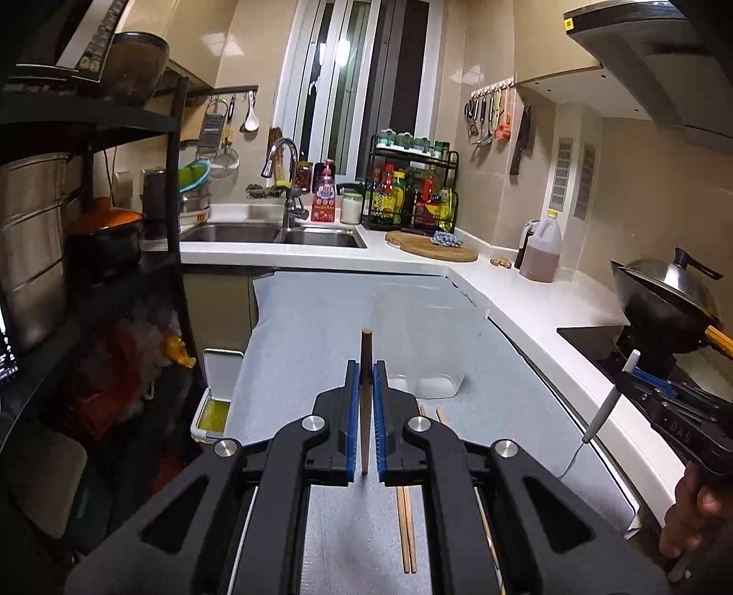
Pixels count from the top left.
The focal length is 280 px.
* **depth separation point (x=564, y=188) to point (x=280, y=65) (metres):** 0.131
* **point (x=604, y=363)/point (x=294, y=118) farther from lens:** point (x=294, y=118)
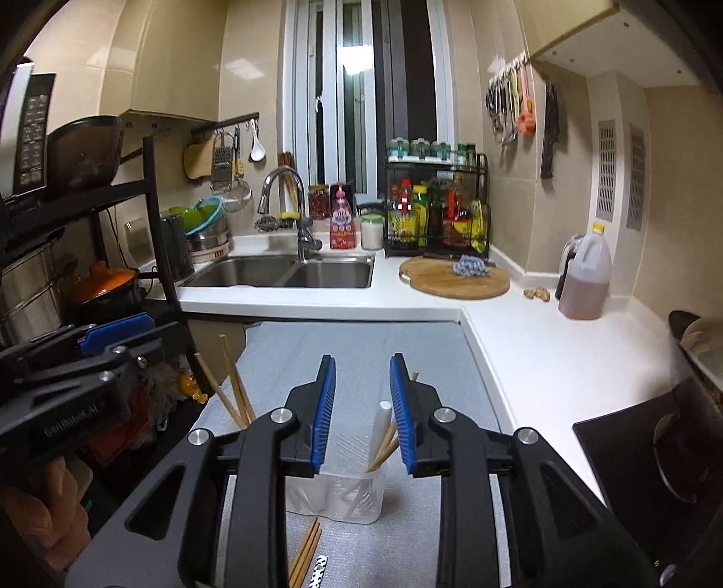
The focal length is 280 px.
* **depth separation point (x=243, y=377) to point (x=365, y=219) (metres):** 0.598
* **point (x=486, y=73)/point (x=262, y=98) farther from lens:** point (x=262, y=98)
